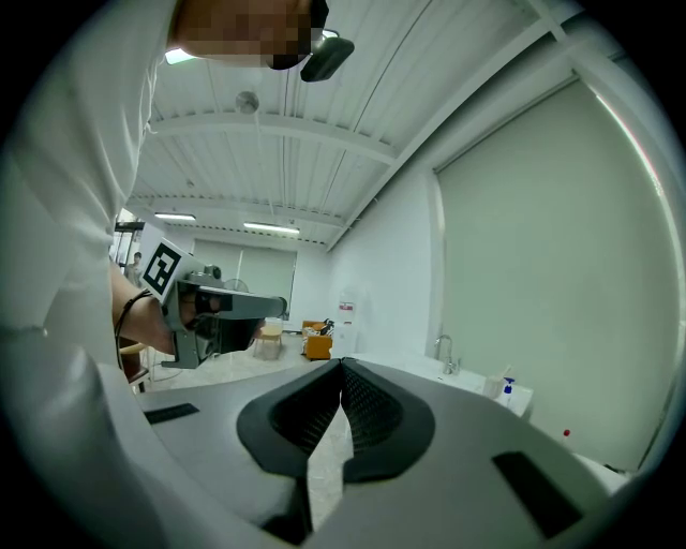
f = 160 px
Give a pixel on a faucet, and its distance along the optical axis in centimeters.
(449, 367), 80 centimeters
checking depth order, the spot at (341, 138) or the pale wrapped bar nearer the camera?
The camera can't see the pale wrapped bar from here.
